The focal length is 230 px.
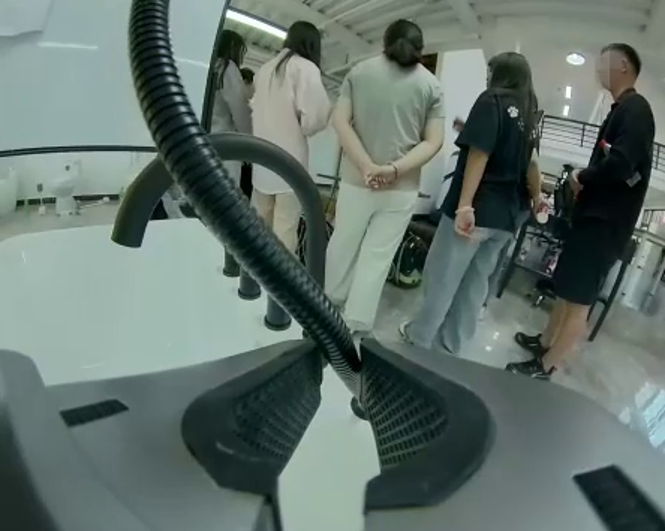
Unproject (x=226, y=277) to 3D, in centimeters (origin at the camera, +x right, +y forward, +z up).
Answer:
(-23.4, 48.2, -3.1)

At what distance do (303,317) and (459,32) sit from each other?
3242 millimetres

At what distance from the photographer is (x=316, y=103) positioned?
2.684 ft

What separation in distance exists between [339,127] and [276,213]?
20.45 inches

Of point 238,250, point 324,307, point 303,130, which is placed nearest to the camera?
point 238,250

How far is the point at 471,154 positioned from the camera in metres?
0.665

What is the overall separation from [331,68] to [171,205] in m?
3.442

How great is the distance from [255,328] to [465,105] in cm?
323.6

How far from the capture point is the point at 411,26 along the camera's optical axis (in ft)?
1.792

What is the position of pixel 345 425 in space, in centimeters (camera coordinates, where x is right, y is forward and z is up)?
(1.3, 24.0, -18.6)

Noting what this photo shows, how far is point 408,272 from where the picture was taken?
1.715 metres

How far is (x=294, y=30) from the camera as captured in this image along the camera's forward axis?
704mm

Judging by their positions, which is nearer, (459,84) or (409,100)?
(409,100)

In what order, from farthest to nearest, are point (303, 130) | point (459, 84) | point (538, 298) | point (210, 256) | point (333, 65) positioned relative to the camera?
point (333, 65) → point (459, 84) → point (538, 298) → point (303, 130) → point (210, 256)

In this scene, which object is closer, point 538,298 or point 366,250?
point 366,250

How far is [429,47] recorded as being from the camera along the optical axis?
1.841m

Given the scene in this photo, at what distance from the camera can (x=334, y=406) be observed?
0.261 meters

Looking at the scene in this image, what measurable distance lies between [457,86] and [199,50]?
292.6 centimetres

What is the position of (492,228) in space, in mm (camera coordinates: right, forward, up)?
(617, 753, 128)

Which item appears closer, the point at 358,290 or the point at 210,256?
the point at 210,256

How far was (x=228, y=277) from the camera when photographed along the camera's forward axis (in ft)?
1.582

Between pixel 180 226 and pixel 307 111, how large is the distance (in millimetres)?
692

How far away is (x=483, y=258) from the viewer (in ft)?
2.898
